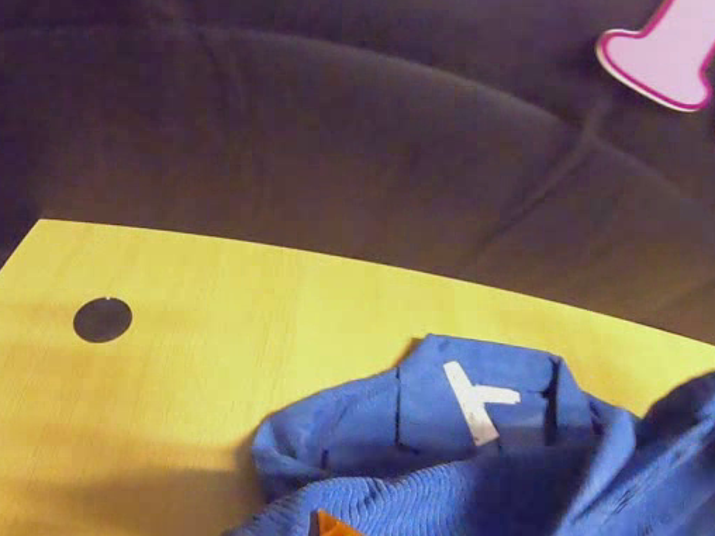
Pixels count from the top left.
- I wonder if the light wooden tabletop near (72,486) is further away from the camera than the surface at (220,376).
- nope
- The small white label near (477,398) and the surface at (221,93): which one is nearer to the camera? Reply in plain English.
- The small white label near (477,398) and the surface at (221,93) differ in depth, and the closer of them is the surface at (221,93).
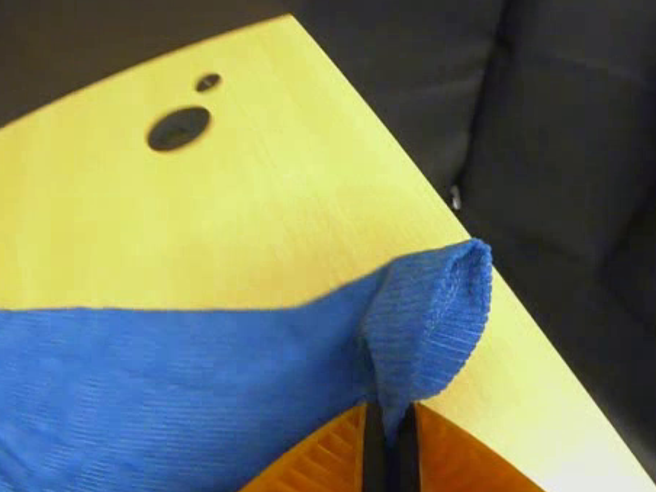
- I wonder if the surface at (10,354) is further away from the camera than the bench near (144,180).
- nope
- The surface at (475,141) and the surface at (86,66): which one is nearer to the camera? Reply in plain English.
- The surface at (475,141) and the surface at (86,66) differ in depth, and the closer of them is the surface at (86,66).
